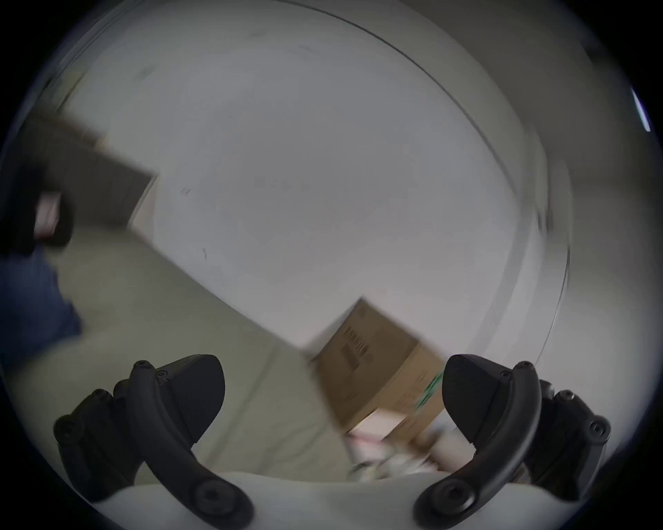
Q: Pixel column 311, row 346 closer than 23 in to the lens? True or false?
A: False
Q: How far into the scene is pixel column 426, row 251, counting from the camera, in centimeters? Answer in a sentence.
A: Pixel column 426, row 251 lies at roughly 133.1 cm from the camera.
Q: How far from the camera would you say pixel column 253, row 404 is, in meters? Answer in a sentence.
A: Measured from the camera, pixel column 253, row 404 is 0.489 m away.
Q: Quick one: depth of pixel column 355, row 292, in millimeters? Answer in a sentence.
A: Seen from the camera, pixel column 355, row 292 lies at a depth of 1221 mm.
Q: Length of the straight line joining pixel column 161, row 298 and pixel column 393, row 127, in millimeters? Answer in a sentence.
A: The segment joining pixel column 161, row 298 and pixel column 393, row 127 has a length of 1700 mm.
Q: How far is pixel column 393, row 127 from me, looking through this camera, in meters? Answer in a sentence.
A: From the lens, pixel column 393, row 127 is about 1.158 m away.
